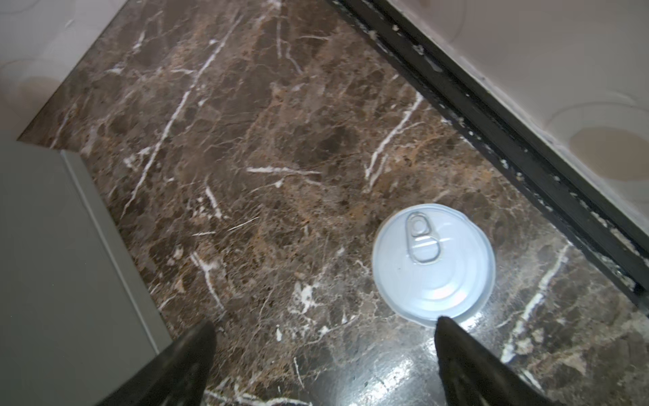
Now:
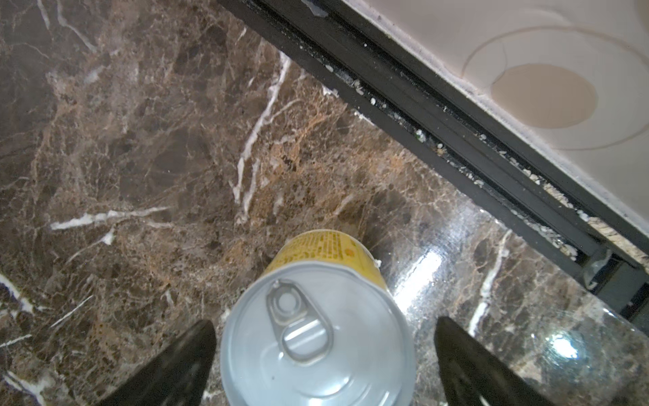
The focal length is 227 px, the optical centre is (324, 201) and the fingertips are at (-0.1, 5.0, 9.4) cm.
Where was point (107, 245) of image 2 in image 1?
[276, 187]
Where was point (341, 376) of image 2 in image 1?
[443, 276]
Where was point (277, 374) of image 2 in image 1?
[402, 267]
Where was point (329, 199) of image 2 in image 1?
[430, 190]
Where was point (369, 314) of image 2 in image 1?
[468, 243]
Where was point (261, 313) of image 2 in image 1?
[400, 229]
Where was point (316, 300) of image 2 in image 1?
[435, 228]
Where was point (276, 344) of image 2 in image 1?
[406, 249]
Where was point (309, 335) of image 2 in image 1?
[426, 248]
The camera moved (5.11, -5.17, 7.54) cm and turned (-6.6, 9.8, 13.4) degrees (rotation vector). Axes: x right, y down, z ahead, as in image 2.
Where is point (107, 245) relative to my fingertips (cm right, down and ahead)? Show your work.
Match in image 1: (276, 187)
Lens distortion: small
Without the rotation = (276, 187) rotated by (6.6, -9.8, -13.4) degrees = (228, 176)
Disparity in x = 228 - 107 = 121 px
Pixels from centre = 228 - 324 = -96 px
Depth = (focal length × move right - pixels from centre × move ahead) / disparity = (227 × 5.11 - (-96) × 7.54) / 121 = (1159.97 - (-723.84)) / 121 = 1883.81 / 121 = 15.6 cm
Right of the camera ≈ -14.9 cm
Down from the camera ≈ 2.8 cm
From the fingertips = (right, down, depth) - fingertips = (-14.9, 2.8, 15.6) - (-0.1, 5.0, 9.4) = (-14.8, -2.2, 6.2) cm
Between the fingers? no
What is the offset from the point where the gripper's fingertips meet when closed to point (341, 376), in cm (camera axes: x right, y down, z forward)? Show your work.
Match in image 1: (443, 276)
Lens distortion: small
Without the rotation = (443, 276) rotated by (6.6, -9.8, -13.4) degrees = (405, 222)
Disparity in y = 222 - 376 = -154 px
Pixels from centre = 222 - 201 = 21 px
Depth = (focal length × move down - pixels from centre × move ahead) / disparity = (227 × (-5.17) - 21 × 7.54) / (-154) = (-1173.59 - 158.34) / (-154) = -1331.93 / (-154) = 8.6 cm
Right of the camera ≈ 0.6 cm
Down from the camera ≈ 6.2 cm
From the fingertips = (right, down, depth) - fingertips = (0.6, 6.2, 8.6) - (-0.1, 5.0, 9.4) = (0.7, 1.2, -0.8) cm
Between the fingers? yes
